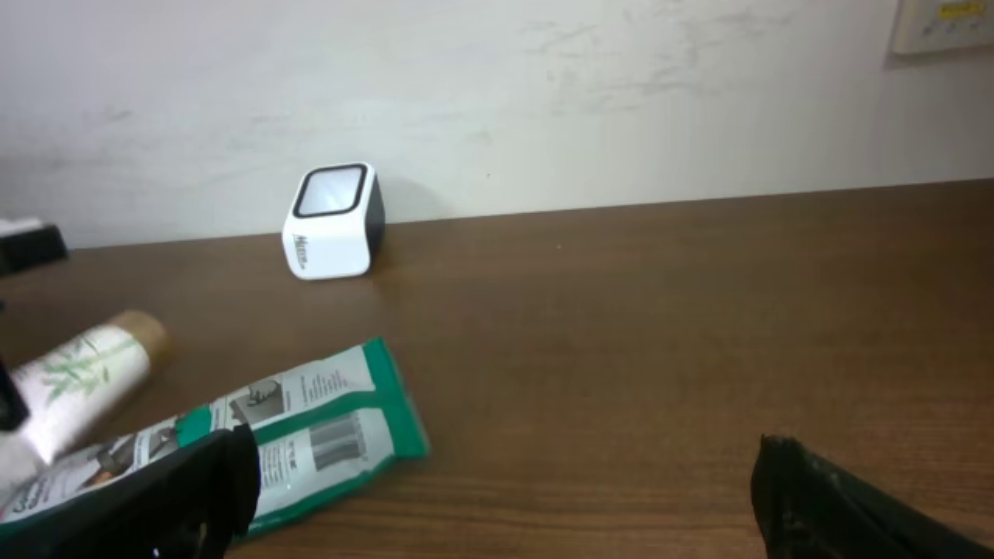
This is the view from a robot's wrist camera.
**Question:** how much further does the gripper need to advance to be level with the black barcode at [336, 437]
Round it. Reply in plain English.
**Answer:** Along the tool axis, the black barcode at [336, 437] sits beyond the tool tip by 17 cm.

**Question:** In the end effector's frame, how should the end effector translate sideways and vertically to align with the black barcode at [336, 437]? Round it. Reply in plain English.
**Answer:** The alignment correction needed for the black barcode at [336, 437] in the end effector's frame is 10 cm to the left and 15 cm down.

